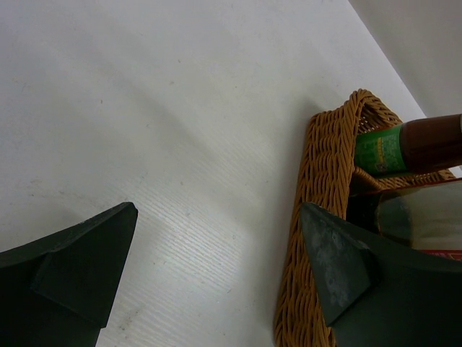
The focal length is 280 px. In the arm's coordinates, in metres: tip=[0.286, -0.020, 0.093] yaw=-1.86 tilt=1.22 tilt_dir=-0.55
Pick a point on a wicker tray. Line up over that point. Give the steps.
Wicker tray: pixel (328, 175)
Going straight down, the gripper lands at: (157, 221)
Gap right in the image ≈ 0.156 m
Gap up in the image ≈ 0.051 m
Image right, in the arm's axes = (cos(yaw), sin(yaw)) = (cos(-1.86), sin(-1.86)) = (-0.285, -0.958)
Image up, in the arm's axes = (-sin(yaw), cos(yaw)) = (0.958, -0.285)
Move = gap right * image right + gap up * image up = 0.156 * (-0.285, -0.958) + 0.051 * (0.958, -0.285) = (0.004, -0.164) m
New position = tip + move = (0.286, -0.020) + (0.004, -0.164) = (0.290, -0.184) m
Distance to move = sqrt(0.004^2 + (-0.164)^2) = 0.164 m
Lined up before moving (within 0.02 m)? 0.164 >= 0.02, so no
